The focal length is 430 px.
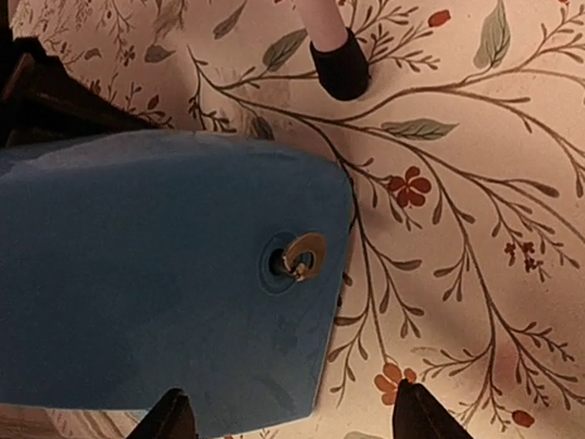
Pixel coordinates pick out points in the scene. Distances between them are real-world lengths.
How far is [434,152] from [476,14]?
0.06 meters

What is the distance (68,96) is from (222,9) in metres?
0.10

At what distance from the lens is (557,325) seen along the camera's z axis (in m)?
0.12

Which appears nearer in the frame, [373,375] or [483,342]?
[483,342]

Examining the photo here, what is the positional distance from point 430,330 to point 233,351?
0.07 metres

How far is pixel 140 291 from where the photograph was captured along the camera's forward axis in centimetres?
11.7

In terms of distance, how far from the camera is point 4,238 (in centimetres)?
9.7

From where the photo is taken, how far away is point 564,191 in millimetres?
120

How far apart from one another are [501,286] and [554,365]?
0.110 feet

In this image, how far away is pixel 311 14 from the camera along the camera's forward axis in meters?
0.13

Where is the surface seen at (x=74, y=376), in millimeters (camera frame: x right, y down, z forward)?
(-66, 49, 115)

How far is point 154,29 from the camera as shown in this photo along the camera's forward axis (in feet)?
0.81

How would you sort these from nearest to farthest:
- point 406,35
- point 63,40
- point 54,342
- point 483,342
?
point 54,342 < point 483,342 < point 406,35 < point 63,40

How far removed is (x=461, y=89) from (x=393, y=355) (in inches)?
3.92

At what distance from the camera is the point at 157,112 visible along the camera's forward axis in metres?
0.24

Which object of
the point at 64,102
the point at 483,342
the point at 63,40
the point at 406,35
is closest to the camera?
the point at 483,342

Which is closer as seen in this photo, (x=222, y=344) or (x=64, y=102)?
(x=222, y=344)

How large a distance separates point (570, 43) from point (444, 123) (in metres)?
0.06

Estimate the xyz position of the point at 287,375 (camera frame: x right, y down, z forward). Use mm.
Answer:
(-2, 58, 154)

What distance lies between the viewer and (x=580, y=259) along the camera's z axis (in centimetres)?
11.6

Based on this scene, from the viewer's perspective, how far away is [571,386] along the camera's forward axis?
4.46 inches

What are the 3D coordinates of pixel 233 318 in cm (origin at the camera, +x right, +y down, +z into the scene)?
(-1.9, 3.2, 13.4)

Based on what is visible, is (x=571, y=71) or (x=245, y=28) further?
(x=245, y=28)
